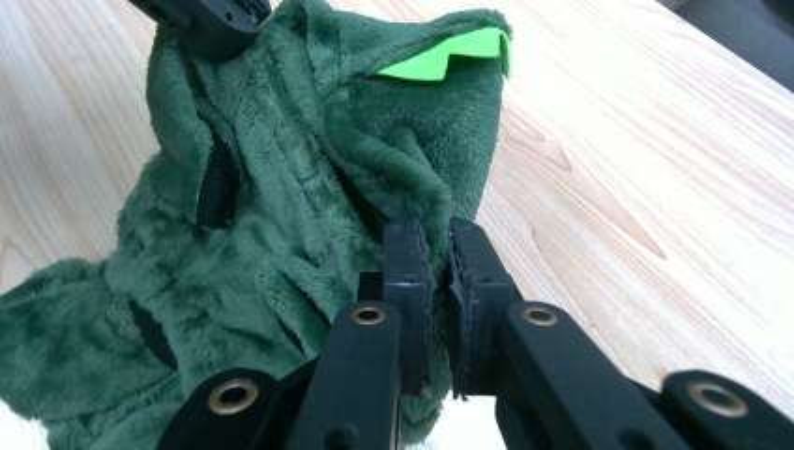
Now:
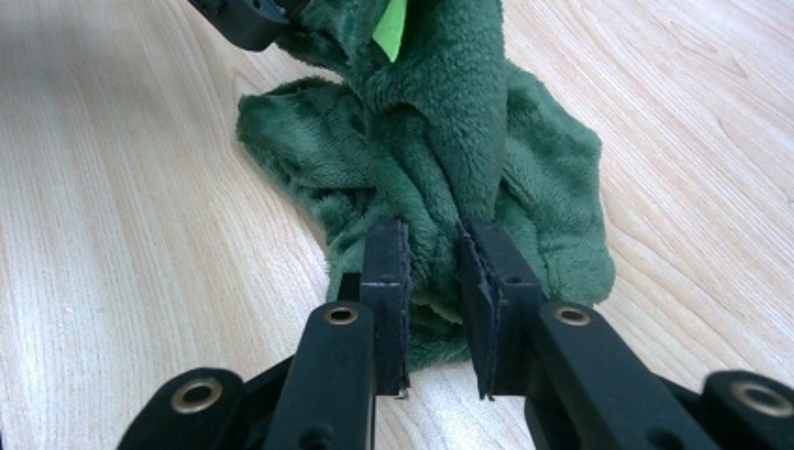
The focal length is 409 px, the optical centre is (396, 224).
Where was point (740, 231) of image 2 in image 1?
hidden
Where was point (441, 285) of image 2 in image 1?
moved
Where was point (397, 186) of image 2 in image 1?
moved
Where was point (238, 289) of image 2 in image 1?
out of view
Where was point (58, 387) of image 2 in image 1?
out of view
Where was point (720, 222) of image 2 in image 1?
hidden
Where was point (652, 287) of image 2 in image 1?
out of view
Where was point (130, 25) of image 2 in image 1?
out of view
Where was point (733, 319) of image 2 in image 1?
out of view
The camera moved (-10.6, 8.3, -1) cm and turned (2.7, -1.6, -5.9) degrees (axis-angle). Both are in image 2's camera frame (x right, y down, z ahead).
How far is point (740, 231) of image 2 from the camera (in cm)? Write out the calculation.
Same point in image 1: hidden, so can't triangulate
Depth by eye ≈ 19.8 cm
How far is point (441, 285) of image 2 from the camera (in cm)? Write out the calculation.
Same point in image 1: it moved, so can't triangulate
Depth by eye ≈ 9.7 cm
